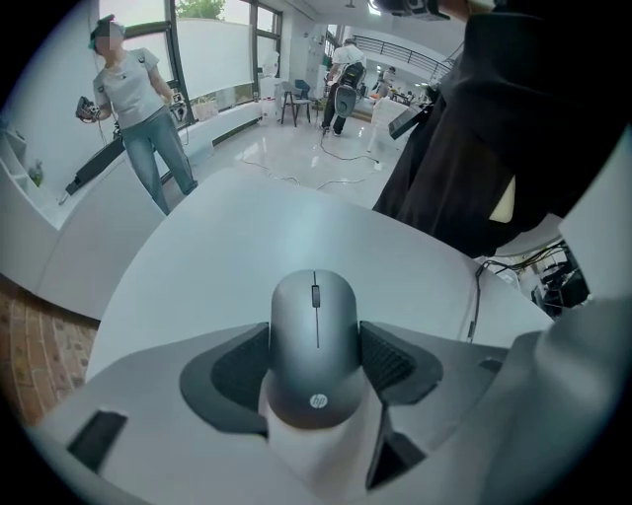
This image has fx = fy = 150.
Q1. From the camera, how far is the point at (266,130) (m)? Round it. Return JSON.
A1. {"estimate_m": 2.1}

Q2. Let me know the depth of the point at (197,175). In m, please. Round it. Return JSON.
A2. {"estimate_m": 1.4}

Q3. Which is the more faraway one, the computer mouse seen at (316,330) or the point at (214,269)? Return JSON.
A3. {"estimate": "point at (214,269)"}

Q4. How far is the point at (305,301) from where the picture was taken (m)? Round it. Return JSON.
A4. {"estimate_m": 0.1}

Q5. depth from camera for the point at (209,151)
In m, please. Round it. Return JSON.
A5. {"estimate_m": 1.6}

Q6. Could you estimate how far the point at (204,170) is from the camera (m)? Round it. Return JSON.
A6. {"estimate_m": 1.4}

